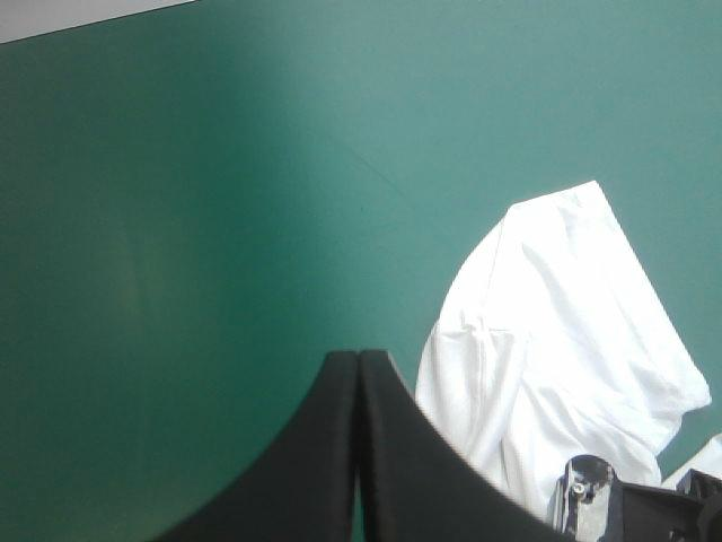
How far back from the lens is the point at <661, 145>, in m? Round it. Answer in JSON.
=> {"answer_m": 0.48}
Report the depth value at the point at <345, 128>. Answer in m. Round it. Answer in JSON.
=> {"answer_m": 0.51}
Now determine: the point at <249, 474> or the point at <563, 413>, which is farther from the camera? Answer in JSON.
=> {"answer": "point at <563, 413>"}
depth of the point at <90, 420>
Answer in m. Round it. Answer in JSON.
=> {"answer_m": 0.41}
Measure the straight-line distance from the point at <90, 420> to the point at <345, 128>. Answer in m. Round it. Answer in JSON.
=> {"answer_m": 0.32}
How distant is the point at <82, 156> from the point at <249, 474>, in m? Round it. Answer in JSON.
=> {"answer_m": 0.52}
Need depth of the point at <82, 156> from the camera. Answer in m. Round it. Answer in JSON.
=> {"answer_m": 0.53}
